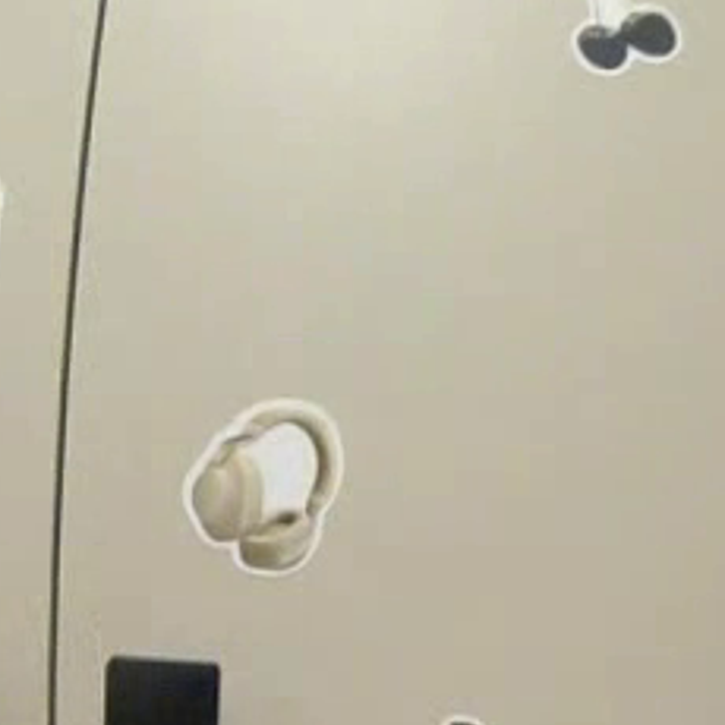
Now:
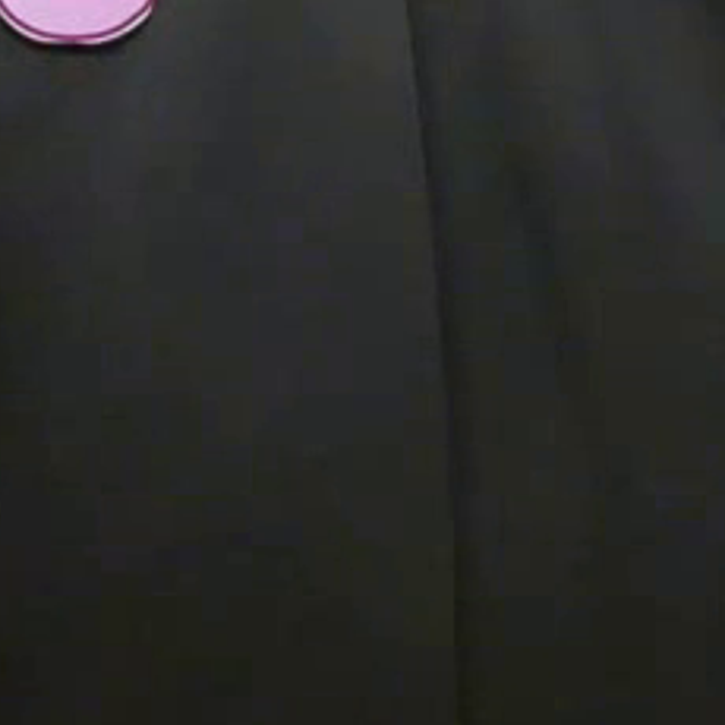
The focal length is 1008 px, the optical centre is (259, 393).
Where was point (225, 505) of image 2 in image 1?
out of view
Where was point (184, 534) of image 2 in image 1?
out of view
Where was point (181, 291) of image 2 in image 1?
out of view
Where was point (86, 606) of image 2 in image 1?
out of view
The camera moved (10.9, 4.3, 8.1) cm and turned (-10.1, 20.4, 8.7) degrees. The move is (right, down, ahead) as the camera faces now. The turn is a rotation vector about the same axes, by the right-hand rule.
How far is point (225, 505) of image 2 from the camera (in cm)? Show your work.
Match in image 1: out of view, so can't triangulate
Depth ≈ 85.1 cm
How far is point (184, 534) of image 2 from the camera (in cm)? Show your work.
Match in image 1: out of view, so can't triangulate
Depth ≈ 83.6 cm
